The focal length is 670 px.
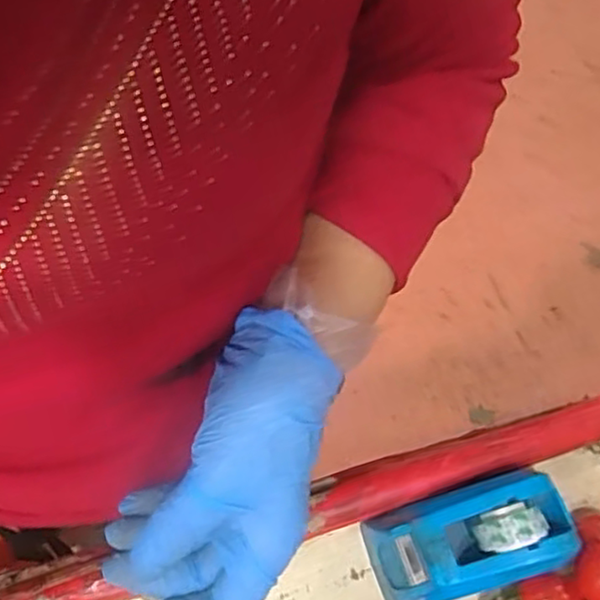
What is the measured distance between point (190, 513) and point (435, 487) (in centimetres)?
20.1

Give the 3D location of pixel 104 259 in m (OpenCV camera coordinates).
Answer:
(-0.060, -0.012, 0.202)

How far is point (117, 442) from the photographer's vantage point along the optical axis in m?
0.342

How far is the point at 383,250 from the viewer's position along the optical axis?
1.038 ft

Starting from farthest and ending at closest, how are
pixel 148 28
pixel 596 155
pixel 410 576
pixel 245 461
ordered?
pixel 596 155 → pixel 410 576 → pixel 245 461 → pixel 148 28

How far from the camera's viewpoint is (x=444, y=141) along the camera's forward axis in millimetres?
331

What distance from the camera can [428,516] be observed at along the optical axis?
39.8 cm

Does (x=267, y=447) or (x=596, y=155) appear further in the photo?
(x=596, y=155)

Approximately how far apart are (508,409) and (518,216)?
43.8cm

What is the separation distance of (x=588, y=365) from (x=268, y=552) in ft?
4.148

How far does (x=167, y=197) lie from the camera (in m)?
0.199

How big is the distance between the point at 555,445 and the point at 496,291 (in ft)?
3.428

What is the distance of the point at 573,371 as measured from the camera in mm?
1391

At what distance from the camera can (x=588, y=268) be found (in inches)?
57.73

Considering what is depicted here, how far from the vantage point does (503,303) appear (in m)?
1.430

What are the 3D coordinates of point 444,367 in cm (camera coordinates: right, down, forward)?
(27.6, 12.8, 134.5)

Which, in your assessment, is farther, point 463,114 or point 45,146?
point 463,114

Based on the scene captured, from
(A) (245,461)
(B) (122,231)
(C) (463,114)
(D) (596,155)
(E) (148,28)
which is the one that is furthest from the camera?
(D) (596,155)

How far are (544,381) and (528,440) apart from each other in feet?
3.268

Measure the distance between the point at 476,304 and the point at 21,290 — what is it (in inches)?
51.13

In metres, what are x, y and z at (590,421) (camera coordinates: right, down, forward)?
(0.175, 0.073, 0.433)

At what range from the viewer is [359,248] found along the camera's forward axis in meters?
0.312

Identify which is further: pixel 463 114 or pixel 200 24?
pixel 463 114
